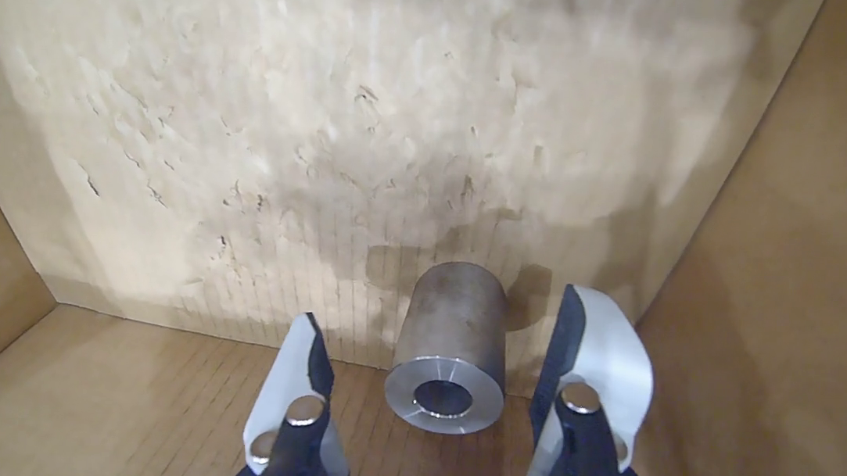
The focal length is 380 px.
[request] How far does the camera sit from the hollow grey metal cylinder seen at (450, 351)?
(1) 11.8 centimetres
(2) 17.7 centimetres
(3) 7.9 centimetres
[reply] 1
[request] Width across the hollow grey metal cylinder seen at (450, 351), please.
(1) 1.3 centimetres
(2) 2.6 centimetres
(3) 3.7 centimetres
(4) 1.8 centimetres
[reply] 3
